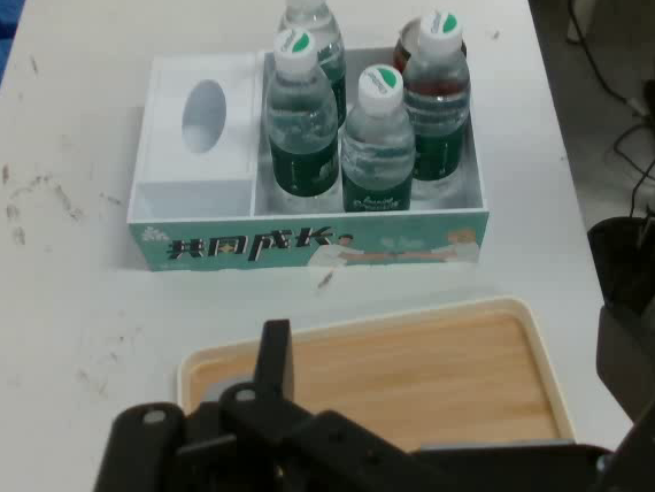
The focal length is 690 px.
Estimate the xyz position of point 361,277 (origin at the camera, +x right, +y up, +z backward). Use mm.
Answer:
(31, -29, -627)

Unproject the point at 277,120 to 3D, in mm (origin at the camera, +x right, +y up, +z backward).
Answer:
(-40, 101, -556)

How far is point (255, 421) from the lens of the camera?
128 millimetres

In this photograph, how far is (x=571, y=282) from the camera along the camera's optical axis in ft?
2.011

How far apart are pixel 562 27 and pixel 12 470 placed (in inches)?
56.88

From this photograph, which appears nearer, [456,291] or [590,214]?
[456,291]

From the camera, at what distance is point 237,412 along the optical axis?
0.131 meters

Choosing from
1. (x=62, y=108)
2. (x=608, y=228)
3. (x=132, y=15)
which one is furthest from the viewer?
(x=608, y=228)

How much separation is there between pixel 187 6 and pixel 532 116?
0.419m

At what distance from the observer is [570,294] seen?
607 mm

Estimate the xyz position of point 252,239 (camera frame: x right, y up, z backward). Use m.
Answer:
(-0.064, 0.005, -0.593)

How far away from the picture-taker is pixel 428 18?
0.524 metres

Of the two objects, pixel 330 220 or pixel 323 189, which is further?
pixel 323 189

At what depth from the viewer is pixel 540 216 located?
651 mm

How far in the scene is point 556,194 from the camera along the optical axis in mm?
664

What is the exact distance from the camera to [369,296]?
616 mm

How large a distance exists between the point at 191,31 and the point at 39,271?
0.333 m

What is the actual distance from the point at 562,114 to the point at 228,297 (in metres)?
1.043

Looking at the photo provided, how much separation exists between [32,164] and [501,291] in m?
0.479

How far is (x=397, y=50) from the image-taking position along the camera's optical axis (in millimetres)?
627

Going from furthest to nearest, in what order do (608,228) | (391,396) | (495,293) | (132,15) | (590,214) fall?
(590,214) > (608,228) > (132,15) > (495,293) > (391,396)

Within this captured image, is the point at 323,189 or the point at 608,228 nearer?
the point at 323,189

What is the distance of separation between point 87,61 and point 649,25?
4.191ft
